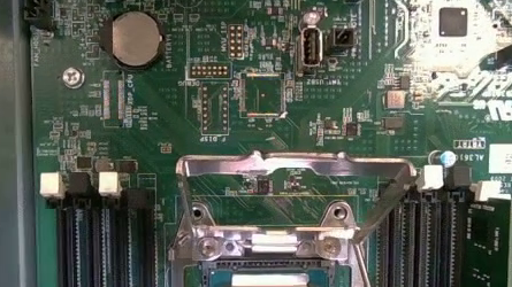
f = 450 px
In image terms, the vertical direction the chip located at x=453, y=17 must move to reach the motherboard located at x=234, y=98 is down.
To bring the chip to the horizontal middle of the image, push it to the left.
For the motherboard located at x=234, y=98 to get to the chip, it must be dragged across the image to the right.
